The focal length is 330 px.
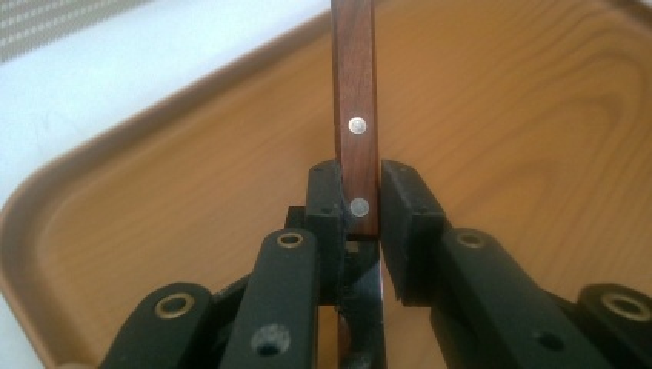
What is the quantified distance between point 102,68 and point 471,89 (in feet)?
0.66

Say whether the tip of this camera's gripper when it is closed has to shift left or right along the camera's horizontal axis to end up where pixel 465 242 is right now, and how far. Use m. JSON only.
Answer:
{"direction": "right", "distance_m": 0.022}

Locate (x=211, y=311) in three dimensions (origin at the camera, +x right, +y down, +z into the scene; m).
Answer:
(-0.021, 0.023, 0.061)

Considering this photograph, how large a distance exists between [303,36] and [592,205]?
0.581 feet

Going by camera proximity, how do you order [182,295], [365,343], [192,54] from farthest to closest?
[192,54], [365,343], [182,295]

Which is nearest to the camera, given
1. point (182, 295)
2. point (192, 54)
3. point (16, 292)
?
point (182, 295)

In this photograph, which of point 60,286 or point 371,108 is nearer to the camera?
point 371,108

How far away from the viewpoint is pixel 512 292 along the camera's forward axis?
0.06 m

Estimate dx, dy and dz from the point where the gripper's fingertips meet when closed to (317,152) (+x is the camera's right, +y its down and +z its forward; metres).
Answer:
(-0.014, -0.018, 0.053)

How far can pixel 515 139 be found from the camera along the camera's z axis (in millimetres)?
182

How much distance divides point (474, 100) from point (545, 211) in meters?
0.07

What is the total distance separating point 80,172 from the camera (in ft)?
0.45

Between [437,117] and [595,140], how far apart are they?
92 millimetres

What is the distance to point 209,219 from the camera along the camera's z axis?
0.472ft

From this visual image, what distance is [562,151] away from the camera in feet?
0.60

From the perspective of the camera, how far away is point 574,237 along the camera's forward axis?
6.34 inches

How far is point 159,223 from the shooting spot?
0.458 ft

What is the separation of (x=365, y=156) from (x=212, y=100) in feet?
0.33

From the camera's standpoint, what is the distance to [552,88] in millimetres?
201

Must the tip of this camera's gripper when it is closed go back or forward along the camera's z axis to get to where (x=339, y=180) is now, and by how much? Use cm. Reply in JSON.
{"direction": "back", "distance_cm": 1.8}

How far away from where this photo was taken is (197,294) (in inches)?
2.46

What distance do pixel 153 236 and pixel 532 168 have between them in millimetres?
187

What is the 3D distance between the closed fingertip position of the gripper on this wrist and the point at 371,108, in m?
0.03

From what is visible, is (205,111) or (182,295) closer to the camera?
(182,295)

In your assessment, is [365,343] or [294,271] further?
[365,343]

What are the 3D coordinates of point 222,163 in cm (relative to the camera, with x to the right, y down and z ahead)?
(-4.8, -1.0, 15.5)

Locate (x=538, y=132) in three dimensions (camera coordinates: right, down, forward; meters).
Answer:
(0.119, -0.029, 0.186)
